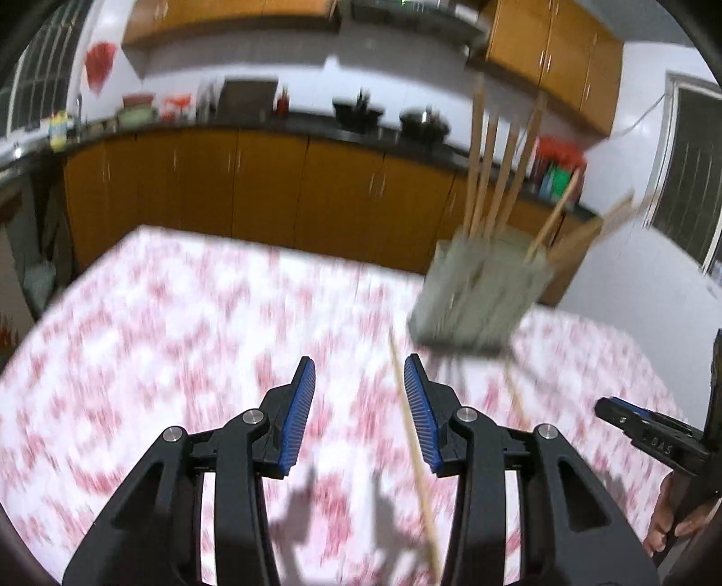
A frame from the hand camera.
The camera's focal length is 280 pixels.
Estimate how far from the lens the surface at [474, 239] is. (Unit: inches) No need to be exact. 9 in
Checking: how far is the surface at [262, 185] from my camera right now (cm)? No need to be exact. 132 cm
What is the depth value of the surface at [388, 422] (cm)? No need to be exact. 23 cm
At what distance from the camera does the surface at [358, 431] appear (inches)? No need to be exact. 8 in
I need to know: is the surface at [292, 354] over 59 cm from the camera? no
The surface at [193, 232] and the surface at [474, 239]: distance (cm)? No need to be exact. 171 cm
